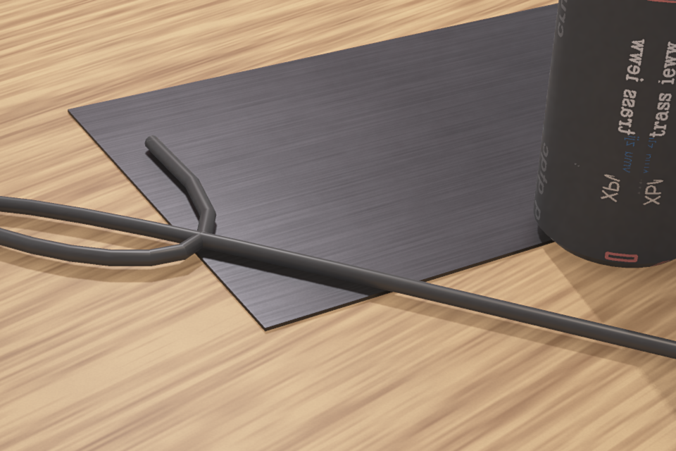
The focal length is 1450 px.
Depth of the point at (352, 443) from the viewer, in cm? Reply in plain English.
Approximately 50.5 cm.
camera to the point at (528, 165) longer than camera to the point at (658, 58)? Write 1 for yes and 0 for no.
1
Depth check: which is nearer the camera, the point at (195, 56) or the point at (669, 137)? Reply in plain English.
The point at (669, 137) is closest.
